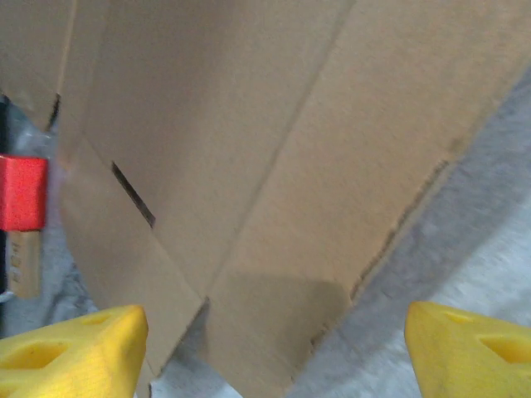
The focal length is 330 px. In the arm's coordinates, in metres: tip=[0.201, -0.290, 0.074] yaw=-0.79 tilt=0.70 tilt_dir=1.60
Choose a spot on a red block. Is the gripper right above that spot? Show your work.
Red block: at (22, 173)
Where the gripper would land: (342, 281)
Gap right in the image ≈ -0.260 m
Gap up in the image ≈ 0.058 m
Image right, in the arm's axes = (cos(yaw), sin(yaw)) = (cos(-0.79), sin(-0.79)) = (0.704, -0.710)
Image up, in the arm's axes = (-sin(yaw), cos(yaw)) = (0.710, 0.704)
Move = gap right × image right + gap up × image up = -0.260 × (0.704, -0.710) + 0.058 × (0.710, 0.704) = (-0.142, 0.225) m
Goal = tip + move = (0.201, -0.290) + (-0.142, 0.225) = (0.059, -0.065) m
Length of the move = √((-0.142)² + 0.225²) = 0.266 m
Lined up (within 0.02 m)? 0.266 ≥ 0.02, so no
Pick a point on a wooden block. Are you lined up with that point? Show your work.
Wooden block: at (22, 244)
Where the gripper would land: (342, 281)
Gap right in the image ≈ -0.279 m
Gap up in the image ≈ -0.001 m
Image right, in the arm's axes = (cos(yaw), sin(yaw)) = (cos(-0.79), sin(-0.79)) = (0.704, -0.710)
Image up, in the arm's axes = (-sin(yaw), cos(yaw)) = (0.710, 0.704)
Move = gap right × image right + gap up × image up = -0.279 × (0.704, -0.710) + (-0.001) × (0.710, 0.704) = (-0.197, 0.197) m
Goal = tip + move = (0.201, -0.290) + (-0.197, 0.197) = (0.004, -0.093) m
Length of the move = √((-0.197)² + 0.197²) = 0.279 m
Lined up (within 0.02 m)? 0.279 ≥ 0.02, so no
